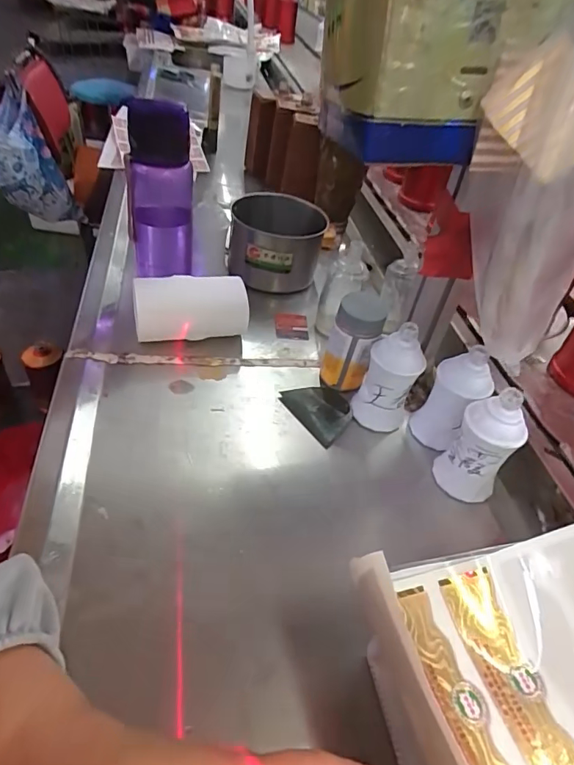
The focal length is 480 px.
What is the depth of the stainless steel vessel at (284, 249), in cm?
70.0
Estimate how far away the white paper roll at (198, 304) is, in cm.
57.5
